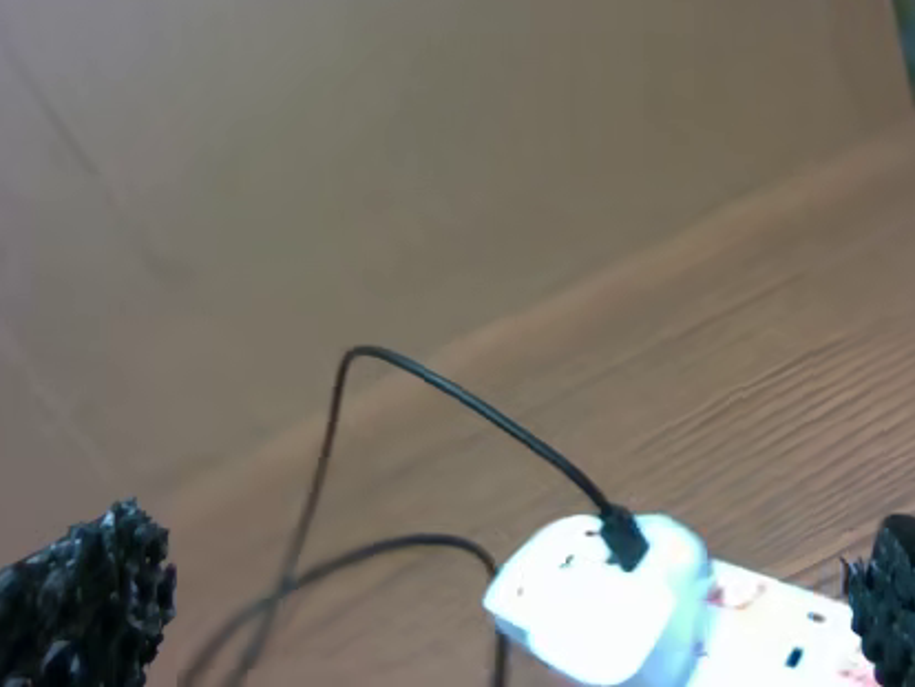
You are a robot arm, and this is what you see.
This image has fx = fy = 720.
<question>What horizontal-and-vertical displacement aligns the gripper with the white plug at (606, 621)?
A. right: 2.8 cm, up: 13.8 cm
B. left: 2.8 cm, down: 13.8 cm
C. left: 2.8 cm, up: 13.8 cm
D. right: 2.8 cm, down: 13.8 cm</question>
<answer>D</answer>
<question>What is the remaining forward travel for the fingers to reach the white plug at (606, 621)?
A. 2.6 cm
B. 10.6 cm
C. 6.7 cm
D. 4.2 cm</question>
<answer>B</answer>
